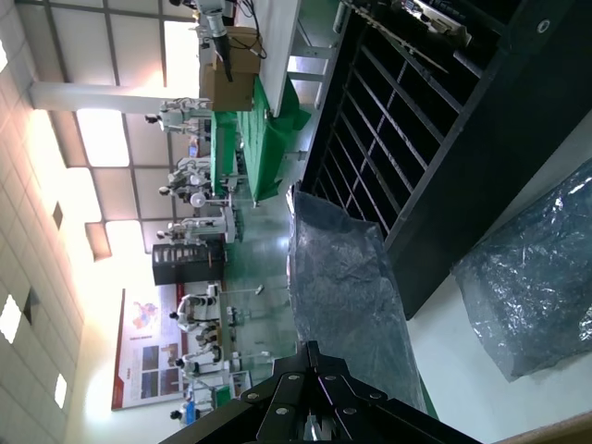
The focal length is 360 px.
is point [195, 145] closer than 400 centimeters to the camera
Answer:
No
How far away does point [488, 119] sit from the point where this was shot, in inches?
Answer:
Looks like 13.2 inches.
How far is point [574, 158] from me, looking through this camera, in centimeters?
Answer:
Estimated at 38.0 centimeters.
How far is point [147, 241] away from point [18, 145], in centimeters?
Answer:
Just about 393.3 centimeters.
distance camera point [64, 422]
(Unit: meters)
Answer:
Its depth is about 6.460 meters.
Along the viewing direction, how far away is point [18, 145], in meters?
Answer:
It's 5.248 meters away.
